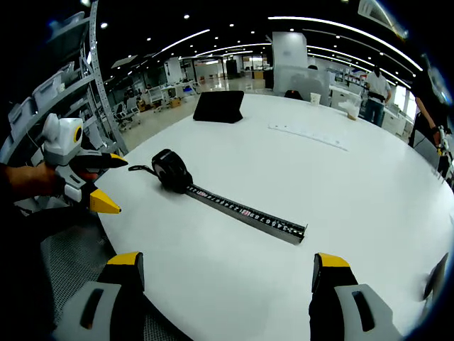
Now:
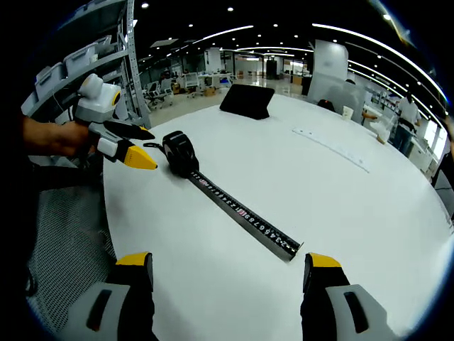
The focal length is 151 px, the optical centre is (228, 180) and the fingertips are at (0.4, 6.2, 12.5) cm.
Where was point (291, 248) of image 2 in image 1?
[298, 232]
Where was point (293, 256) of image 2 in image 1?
[302, 238]
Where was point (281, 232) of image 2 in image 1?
[286, 221]
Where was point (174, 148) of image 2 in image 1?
[166, 167]
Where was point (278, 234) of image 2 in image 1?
[283, 223]
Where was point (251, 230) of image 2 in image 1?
[258, 225]
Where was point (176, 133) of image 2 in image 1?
[165, 151]
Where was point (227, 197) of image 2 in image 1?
[228, 202]
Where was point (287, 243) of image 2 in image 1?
[294, 228]
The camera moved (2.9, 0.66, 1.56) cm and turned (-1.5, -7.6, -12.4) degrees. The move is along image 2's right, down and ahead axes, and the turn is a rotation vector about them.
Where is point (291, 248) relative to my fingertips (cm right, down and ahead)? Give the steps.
Same point in image 1: (298, 232)
Lens distortion: significant, but it mostly cancels in the depth
With the camera's turn undone = (298, 232) rotated by (1.5, 7.6, 12.4) degrees = (309, 248)
Shift in x = 309 - 291 = 18 px
Pixels from centre = 309 - 228 = 81 px
Depth = (focal length · move right - pixels from centre · move ahead) / shift = (151 · 2.9 - 81 · 1.56) / 18 = (437.9 - 126.36) / 18 = 311.54 / 18 = 17.3 cm
Right of the camera ≈ 8.4 cm
Down from the camera ≈ 9.0 cm
Offset = (right, down, depth) - fingertips = (8.4, 9.0, 17.3) - (0.4, 6.2, 12.5) = (8.0, 2.8, 4.8) cm
Between the fingers? no
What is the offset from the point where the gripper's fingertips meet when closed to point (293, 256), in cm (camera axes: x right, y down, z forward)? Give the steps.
Same point in image 1: (302, 238)
Lens distortion: significant, but it mostly cancels in the depth
With the camera's turn undone = (302, 238) rotated by (1.5, 7.6, 12.4) degrees = (312, 255)
Shift in x = 312 - 293 = 19 px
Pixels from centre = 312 - 228 = 84 px
Depth = (focal length · move right - pixels from centre · move ahead) / shift = (151 · 2.9 - 84 · 1.56) / 19 = (437.9 - 131.04) / 19 = 306.86 / 19 = 16.2 cm
Right of the camera ≈ 8.2 cm
Down from the camera ≈ 9.6 cm
Offset = (right, down, depth) - fingertips = (8.2, 9.6, 16.2) - (0.4, 6.2, 12.5) = (7.8, 3.4, 3.7) cm
Between the fingers? no
